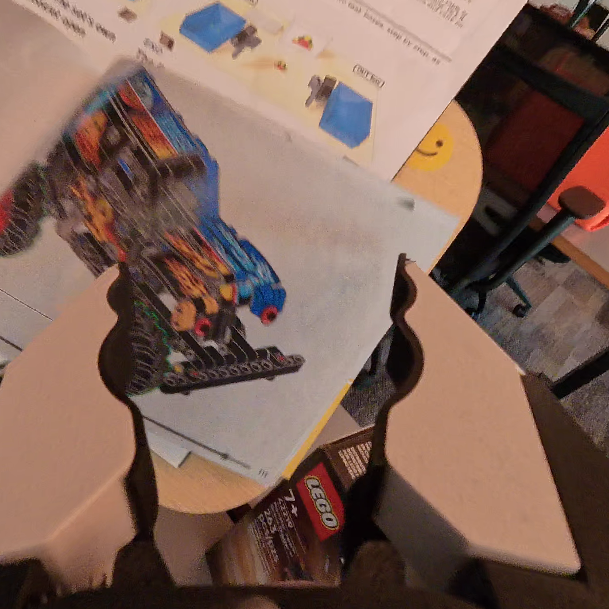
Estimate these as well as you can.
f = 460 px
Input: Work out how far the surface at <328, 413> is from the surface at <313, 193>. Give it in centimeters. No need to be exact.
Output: roughly 10 centimeters
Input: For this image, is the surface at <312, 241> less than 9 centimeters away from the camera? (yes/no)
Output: no
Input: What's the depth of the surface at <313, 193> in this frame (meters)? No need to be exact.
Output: roughly 0.21 meters
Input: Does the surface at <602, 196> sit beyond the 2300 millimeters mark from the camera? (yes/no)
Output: no
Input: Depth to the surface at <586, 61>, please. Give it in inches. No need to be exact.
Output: roughly 36 inches
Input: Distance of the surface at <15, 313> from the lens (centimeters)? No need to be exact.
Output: roughly 19 centimeters
